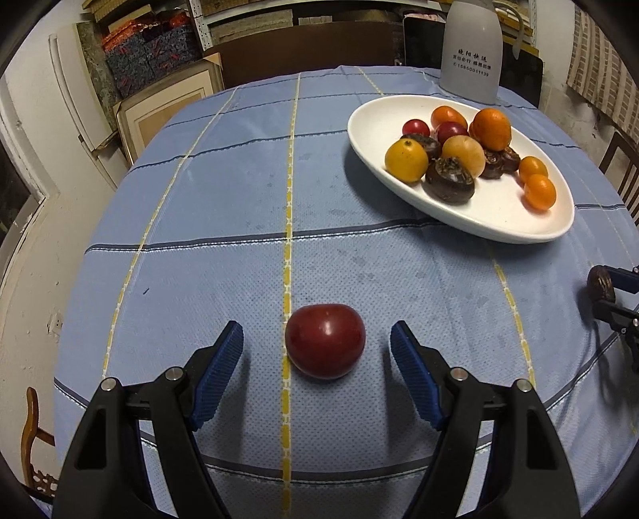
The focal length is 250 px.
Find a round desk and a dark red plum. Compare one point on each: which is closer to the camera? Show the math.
Round desk: pixel (224, 192), depth ≈ 23.0 cm
Dark red plum: pixel (326, 339), depth ≈ 10.5 cm
Depths: 10.5 < 23.0
Answer: dark red plum
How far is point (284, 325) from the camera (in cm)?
14.7
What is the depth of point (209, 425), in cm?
11.2
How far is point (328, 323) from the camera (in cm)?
10.8
